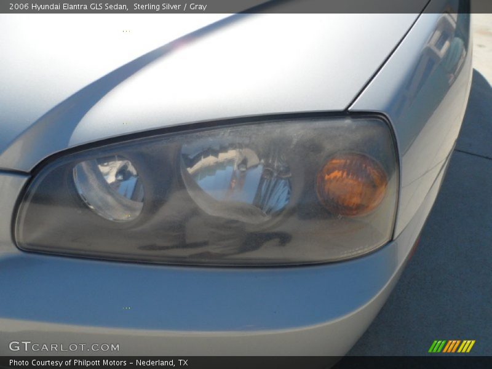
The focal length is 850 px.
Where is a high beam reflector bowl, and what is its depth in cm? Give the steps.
Pixel: (110, 187)
Edge pixels: (77, 163), (141, 211)
Size in pixels = √((141 - 77)² + (211 - 163)²) = 80 px
Real size ≈ 9.5 cm
Distance = focal length × real size / size in pixels = 850 × 9.5 / 80 = 100.9 cm
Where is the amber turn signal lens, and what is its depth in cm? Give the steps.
Pixel: (351, 184)
Edge pixels: (316, 189), (387, 180)
Size in pixels = √((387 - 316)² + (189 - 180)²) = 72 px
Real size ≈ 8.6 cm
Distance = focal length × real size / size in pixels = 850 × 8.6 / 72 = 101.5 cm
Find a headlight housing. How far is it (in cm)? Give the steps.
Pixel: (221, 197)
Edge pixels: (18, 212), (396, 181)
Size in pixels = √((396 - 18)² + (212 - 181)²) = 379 px
Real size ≈ 45.6 cm
Distance = focal length × real size / size in pixels = 850 × 45.6 / 379 = 102.3 cm
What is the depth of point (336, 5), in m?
1.172
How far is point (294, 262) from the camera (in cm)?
103.8
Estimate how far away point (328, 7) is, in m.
1.162
